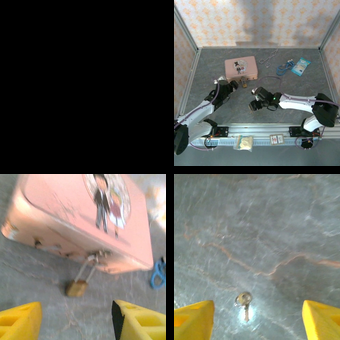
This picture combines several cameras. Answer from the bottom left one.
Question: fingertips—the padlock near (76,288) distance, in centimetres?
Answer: 11.5 cm

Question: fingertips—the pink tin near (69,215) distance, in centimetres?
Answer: 9.2 cm

